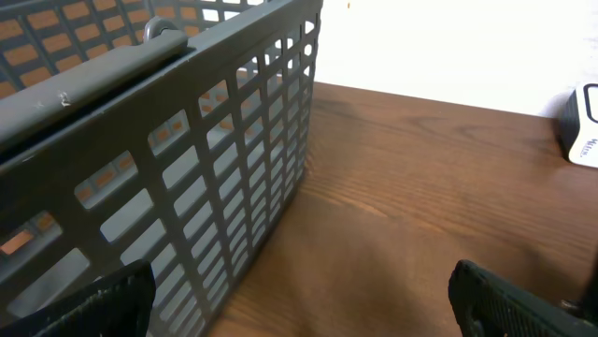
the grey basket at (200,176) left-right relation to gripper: left
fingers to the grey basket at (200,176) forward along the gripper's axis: 8.6 cm
